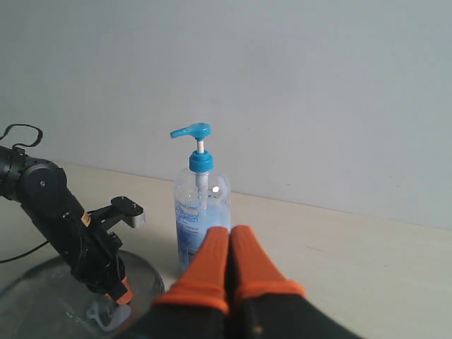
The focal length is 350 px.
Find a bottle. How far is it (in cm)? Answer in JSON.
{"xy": [201, 188], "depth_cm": 50.9}
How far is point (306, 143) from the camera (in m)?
0.71
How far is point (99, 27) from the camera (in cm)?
76.1
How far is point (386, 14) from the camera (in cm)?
56.5
